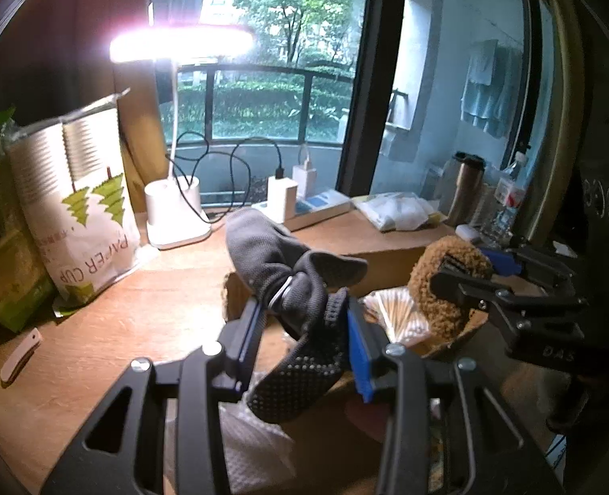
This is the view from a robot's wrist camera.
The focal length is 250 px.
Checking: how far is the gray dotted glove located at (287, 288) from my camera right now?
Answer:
Around 11.2 centimetres
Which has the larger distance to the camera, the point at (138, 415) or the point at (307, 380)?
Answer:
The point at (307, 380)
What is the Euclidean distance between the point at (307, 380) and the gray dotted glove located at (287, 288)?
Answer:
Around 4.4 centimetres
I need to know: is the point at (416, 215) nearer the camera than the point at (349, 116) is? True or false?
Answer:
True
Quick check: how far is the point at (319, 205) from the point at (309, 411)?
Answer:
Around 33.9 centimetres
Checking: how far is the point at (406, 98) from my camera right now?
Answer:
Around 186.4 centimetres
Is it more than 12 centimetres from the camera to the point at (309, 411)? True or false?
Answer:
True
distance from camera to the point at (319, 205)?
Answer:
Around 43.7 centimetres
